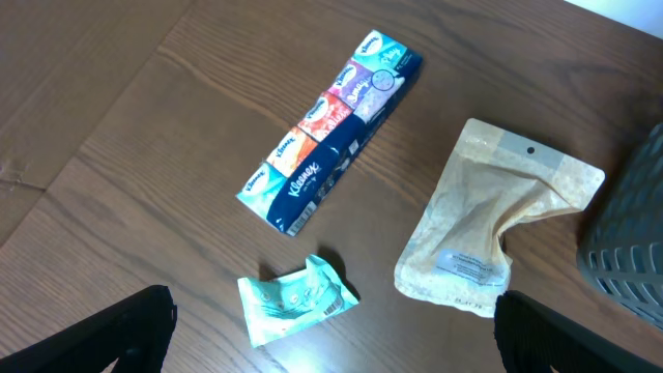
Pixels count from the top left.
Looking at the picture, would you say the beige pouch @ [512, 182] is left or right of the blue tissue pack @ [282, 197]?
Right
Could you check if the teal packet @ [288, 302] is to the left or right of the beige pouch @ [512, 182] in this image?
Left
